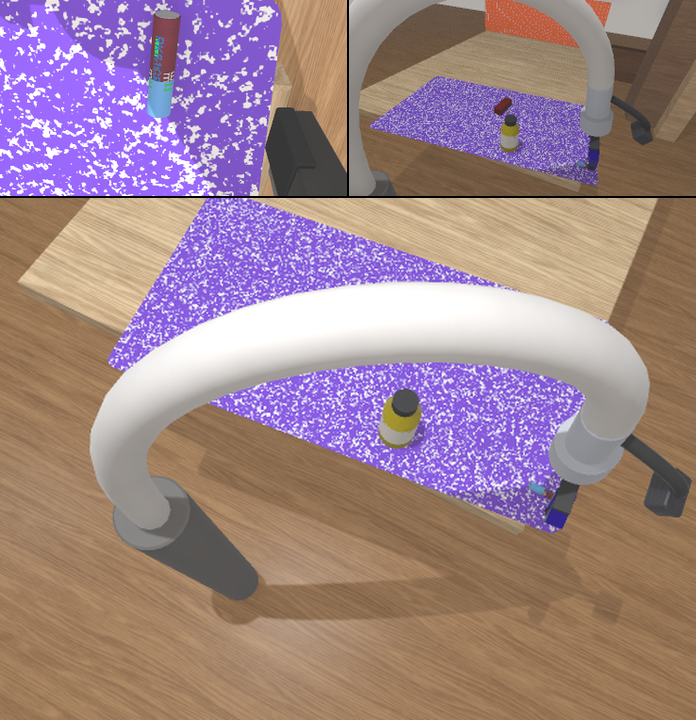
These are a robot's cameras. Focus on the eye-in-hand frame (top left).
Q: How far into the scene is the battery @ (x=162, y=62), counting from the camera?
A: 0.144 meters
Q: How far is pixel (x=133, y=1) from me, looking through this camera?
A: 0.144 meters
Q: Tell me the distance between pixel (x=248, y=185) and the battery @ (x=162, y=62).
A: 0.081 meters
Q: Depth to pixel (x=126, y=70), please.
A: 0.159 meters
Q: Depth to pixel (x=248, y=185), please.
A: 0.184 meters
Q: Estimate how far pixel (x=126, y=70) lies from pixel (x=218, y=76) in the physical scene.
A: 0.039 meters
